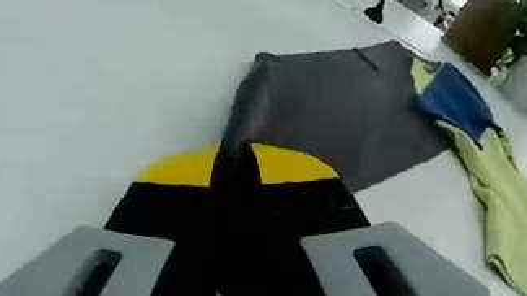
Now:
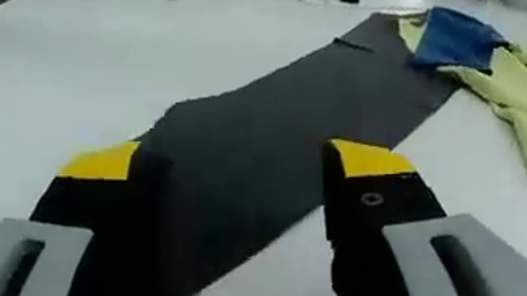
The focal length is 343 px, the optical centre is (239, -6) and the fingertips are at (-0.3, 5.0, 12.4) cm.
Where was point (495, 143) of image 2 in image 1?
[464, 217]
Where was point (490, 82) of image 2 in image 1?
[478, 156]
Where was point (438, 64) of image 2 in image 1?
[438, 117]
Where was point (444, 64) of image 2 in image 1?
[444, 120]
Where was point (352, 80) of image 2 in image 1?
[360, 95]
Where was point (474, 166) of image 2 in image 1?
[445, 229]
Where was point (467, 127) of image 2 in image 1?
[445, 190]
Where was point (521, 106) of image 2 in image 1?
[498, 192]
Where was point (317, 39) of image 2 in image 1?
[338, 41]
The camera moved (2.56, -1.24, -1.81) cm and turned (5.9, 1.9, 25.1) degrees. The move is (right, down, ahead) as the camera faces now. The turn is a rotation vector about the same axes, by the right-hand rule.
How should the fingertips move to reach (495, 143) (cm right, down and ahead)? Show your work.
In image 1: (464, 217)
Lens distortion: too large to triangulate
Depth by eye ≈ 16.4 cm
Right of the camera ≈ 17.0 cm
Down from the camera ≈ 9.9 cm
Offset = (right, down, depth) - fingertips = (17.0, 9.9, 16.4) - (-0.3, 5.0, 12.4) = (17.3, 4.9, 4.0) cm
Would the fingertips close on that exact spot? no
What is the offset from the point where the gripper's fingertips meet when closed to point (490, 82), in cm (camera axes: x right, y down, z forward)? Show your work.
In image 1: (478, 156)
Lens distortion: too large to triangulate
Depth by eye ≈ 23.0 cm
Right of the camera ≈ 21.6 cm
Down from the camera ≈ 7.5 cm
Offset = (right, down, depth) - fingertips = (21.6, 7.5, 23.0) - (-0.3, 5.0, 12.4) = (21.9, 2.5, 10.6) cm
Would the fingertips close on that exact spot? no
